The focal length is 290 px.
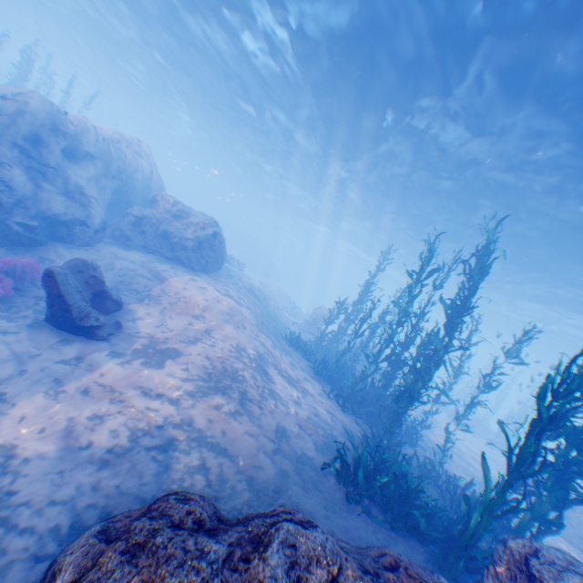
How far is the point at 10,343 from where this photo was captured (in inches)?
245

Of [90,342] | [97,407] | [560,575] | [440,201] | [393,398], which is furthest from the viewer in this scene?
[440,201]

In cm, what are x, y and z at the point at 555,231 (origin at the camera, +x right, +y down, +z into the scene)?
(1423, -322, 1573)

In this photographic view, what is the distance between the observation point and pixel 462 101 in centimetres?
1175

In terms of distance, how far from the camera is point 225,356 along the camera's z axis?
8227mm

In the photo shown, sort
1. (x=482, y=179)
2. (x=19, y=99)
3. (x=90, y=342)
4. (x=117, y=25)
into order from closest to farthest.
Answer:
(x=90, y=342) < (x=19, y=99) < (x=482, y=179) < (x=117, y=25)

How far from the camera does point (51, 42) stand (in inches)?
1411

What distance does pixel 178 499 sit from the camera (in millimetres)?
2900

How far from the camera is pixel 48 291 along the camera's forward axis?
21.9 ft

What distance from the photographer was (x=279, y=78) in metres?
17.1

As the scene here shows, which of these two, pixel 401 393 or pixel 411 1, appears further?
pixel 411 1

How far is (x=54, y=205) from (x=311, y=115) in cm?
1513

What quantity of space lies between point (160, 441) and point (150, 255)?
9.63 meters

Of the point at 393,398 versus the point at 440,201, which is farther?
the point at 440,201

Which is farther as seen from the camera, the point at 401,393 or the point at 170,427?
the point at 401,393

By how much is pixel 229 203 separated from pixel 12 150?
237 feet

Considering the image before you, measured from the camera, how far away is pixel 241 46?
1634cm

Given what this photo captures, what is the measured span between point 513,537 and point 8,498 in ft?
21.9

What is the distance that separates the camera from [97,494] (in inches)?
163

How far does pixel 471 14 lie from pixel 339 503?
13.6 metres

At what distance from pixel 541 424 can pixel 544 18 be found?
34.9 feet

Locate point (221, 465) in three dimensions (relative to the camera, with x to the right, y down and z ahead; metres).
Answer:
(-1.22, 3.03, 5.09)

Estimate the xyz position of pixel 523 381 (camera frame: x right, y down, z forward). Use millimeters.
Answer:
(57809, 22374, 72688)
